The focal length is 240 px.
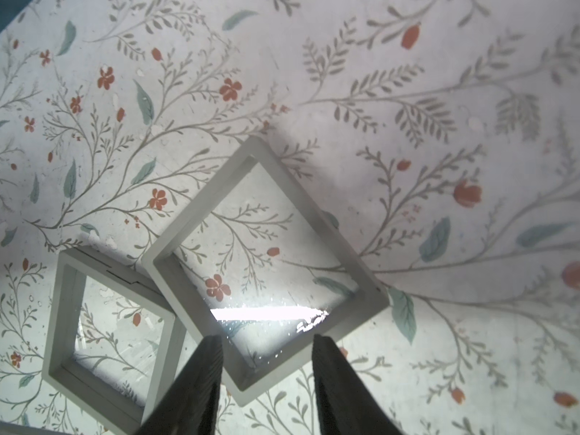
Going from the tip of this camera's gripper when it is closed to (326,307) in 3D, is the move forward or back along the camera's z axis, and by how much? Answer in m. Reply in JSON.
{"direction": "forward", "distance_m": 0.058}

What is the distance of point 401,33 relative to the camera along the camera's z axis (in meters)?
0.134

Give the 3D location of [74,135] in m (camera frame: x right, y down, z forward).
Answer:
(-0.178, -0.063, 0.183)

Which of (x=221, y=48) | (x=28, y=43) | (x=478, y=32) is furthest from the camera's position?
(x=28, y=43)

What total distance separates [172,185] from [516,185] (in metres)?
0.200

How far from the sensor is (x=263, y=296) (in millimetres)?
161

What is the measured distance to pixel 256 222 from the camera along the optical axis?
0.158 metres

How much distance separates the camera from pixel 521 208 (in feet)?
0.429

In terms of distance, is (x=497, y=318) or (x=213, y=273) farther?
(x=213, y=273)

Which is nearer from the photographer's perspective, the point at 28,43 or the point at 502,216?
the point at 502,216

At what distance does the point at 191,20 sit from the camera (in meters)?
0.155

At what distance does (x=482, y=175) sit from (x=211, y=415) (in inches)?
6.17

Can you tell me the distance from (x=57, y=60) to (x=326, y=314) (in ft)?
0.912

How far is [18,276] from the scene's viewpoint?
8.31 inches

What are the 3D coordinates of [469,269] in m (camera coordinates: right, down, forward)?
(0.092, 0.025, 0.137)

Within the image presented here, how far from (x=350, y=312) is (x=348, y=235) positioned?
4.0cm

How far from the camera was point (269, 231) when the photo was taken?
0.157 meters

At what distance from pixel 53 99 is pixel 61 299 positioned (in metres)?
0.156

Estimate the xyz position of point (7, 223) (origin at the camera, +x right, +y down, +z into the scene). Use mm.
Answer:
(-273, 6, 208)

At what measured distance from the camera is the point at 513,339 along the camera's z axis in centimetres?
13.6

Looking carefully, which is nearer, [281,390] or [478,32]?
[478,32]

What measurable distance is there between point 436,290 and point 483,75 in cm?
10.5

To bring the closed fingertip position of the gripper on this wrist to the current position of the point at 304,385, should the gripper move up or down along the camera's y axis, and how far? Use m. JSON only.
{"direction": "down", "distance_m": 0.053}

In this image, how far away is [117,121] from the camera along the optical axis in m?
0.173

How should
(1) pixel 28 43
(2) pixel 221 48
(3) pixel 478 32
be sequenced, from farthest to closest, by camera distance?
(1) pixel 28 43 > (2) pixel 221 48 > (3) pixel 478 32

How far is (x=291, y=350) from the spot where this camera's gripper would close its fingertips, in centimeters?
6.0

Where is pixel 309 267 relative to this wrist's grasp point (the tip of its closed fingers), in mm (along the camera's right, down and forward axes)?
(20, -20, 58)
